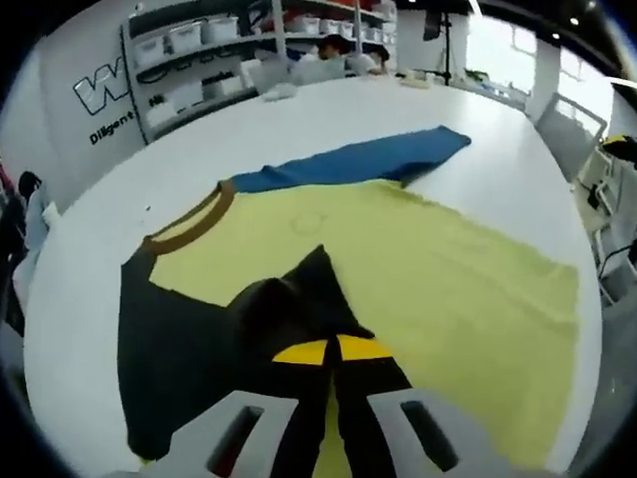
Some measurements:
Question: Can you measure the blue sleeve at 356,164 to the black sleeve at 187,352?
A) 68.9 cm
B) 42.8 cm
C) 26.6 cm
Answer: C

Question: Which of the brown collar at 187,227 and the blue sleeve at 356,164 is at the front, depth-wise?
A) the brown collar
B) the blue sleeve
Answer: A

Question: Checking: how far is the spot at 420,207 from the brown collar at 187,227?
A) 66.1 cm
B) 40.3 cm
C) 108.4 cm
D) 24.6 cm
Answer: D

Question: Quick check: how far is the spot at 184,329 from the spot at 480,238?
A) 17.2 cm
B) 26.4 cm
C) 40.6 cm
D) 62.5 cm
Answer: B

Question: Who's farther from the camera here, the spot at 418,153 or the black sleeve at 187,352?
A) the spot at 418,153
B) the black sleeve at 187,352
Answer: A

